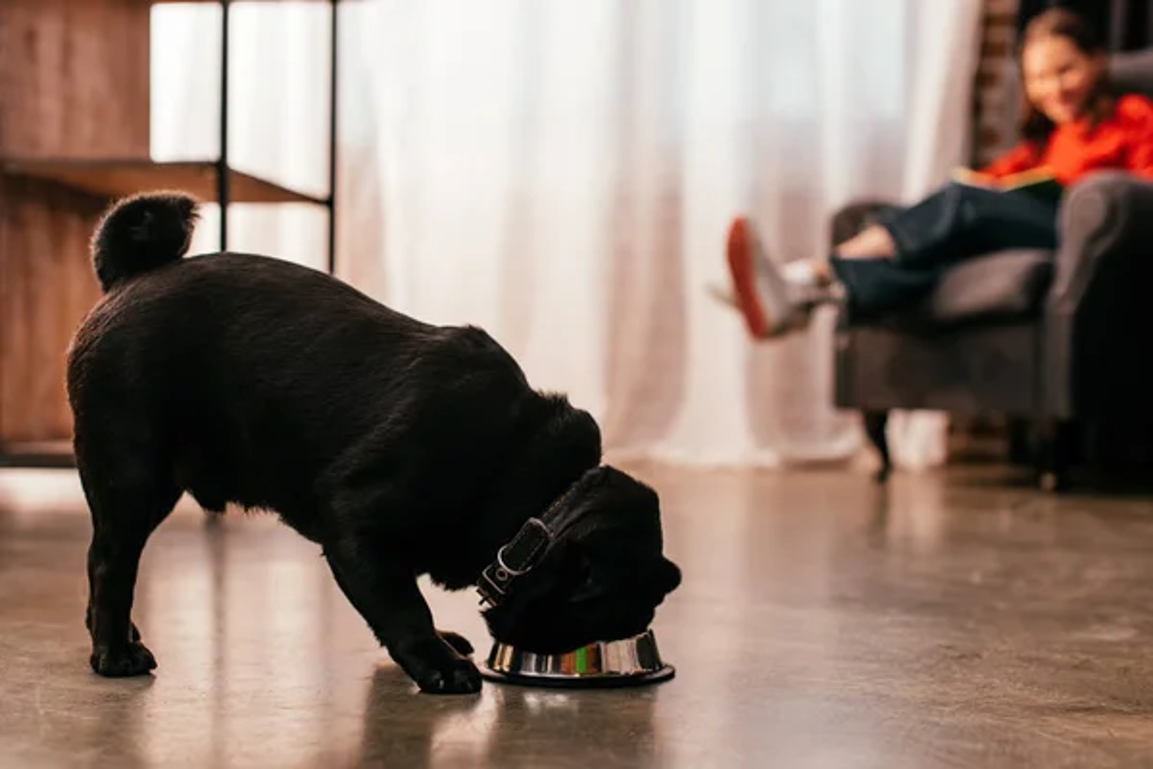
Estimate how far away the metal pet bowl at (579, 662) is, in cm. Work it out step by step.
Opposite edges: (481, 670), (661, 655)
Actual size ≈ 14.3 cm
Size in pixels = √((661 - 481)² + (670 - 655)²) = 181 px
Focal length ≈ 1490 px
Depth = focal length × actual size / size in pixels = 1490 × 14.3 / 181 = 117.7 cm
